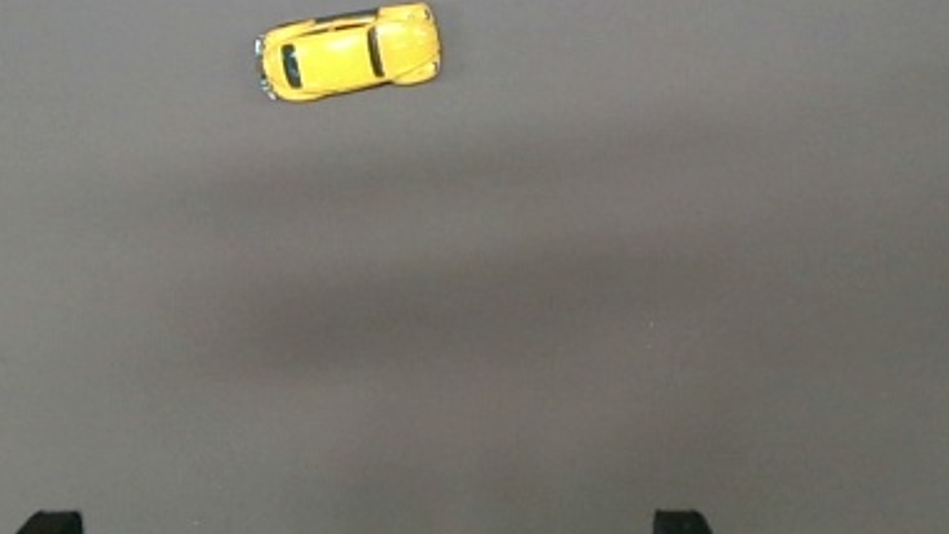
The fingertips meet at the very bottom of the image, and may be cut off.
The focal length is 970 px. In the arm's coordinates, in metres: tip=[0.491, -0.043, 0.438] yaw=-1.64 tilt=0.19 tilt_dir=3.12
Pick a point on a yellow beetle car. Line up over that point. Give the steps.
Yellow beetle car: pixel (349, 55)
Going straight down, the gripper lands at: (405, 70)
Offset right in the picture ≈ -0.033 m
Offset up in the picture ≈ 0.011 m
Picture right, in the arm's axes = (cos(yaw), sin(yaw)) = (cos(-1.64), sin(-1.64)) = (-0.069, -0.998)
Picture up, in the arm's axes = (-sin(yaw), cos(yaw)) = (0.998, -0.069)
Move = offset right · picture right + offset up · picture up = -0.033 · (-0.069, -0.998) + 0.011 · (0.998, -0.069) = (0.013, 0.032) m
New position = tip + move = (0.491, -0.043) + (0.013, 0.032) = (0.504, -0.011) m
Distance to move = √(0.013² + 0.032²) = 0.035 m
Lined up before moving (within 0.02 m)? 0.035 ≥ 0.02, so no
